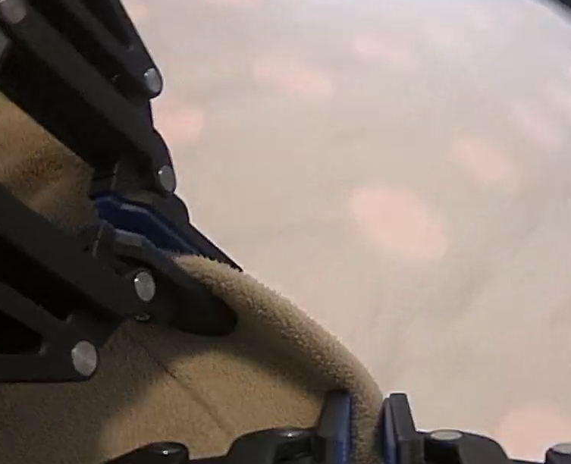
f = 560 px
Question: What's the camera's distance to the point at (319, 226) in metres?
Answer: 0.367

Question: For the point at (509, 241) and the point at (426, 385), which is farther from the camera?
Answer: point at (509, 241)

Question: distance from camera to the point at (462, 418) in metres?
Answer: 0.287

